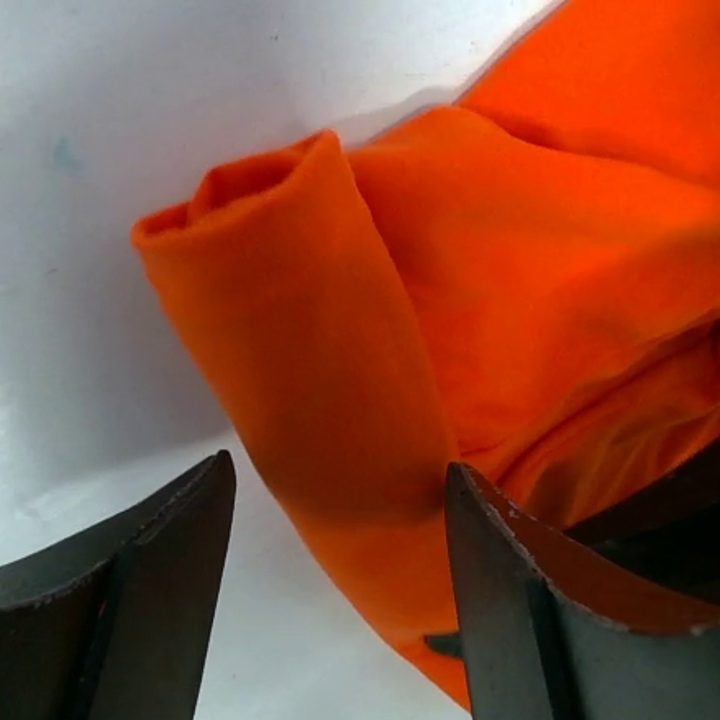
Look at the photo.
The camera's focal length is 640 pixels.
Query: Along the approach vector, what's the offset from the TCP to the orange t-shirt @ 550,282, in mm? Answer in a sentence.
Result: For the fingertips to be even with the orange t-shirt @ 550,282, the arm must advance 49 millimeters.
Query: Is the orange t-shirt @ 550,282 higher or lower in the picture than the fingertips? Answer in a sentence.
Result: In the picture, the orange t-shirt @ 550,282 appears higher than the fingertips.
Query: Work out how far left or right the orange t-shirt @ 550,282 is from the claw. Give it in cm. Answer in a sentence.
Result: The lateral offset of the orange t-shirt @ 550,282 from the gripper fingertips is 5.4 centimeters right.
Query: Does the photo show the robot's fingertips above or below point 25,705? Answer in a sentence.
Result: In the photo, the robot's fingertips are above point 25,705.
